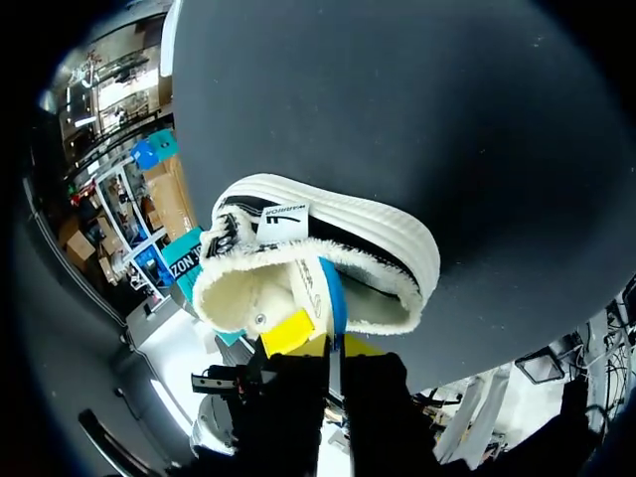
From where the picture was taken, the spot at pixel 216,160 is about 25.4 centimeters away.
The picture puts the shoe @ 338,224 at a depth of 11.7 centimeters.
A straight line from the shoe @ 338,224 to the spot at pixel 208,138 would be 27.0 centimeters long.
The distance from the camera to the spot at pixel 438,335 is 16.7 centimeters.
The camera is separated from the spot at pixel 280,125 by 14.8 centimeters.
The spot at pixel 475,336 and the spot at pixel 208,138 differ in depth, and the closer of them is the spot at pixel 475,336.
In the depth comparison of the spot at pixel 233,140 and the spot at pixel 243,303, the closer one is the spot at pixel 243,303.
